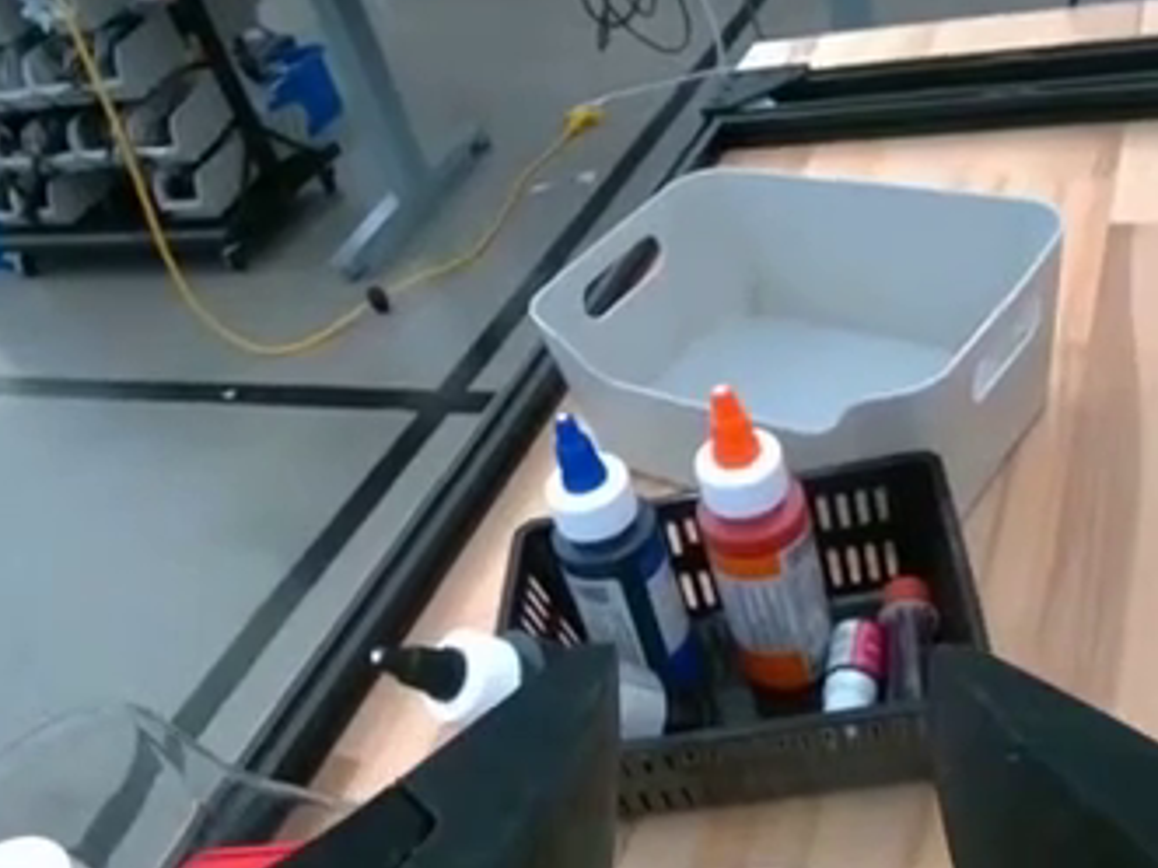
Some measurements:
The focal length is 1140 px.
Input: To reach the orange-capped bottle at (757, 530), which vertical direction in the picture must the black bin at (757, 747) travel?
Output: up
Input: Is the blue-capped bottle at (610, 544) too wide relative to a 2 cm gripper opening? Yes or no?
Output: yes
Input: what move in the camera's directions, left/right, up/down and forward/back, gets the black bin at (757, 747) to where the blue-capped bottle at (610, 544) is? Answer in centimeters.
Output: 4.5 left, 6.1 up, 1.5 forward
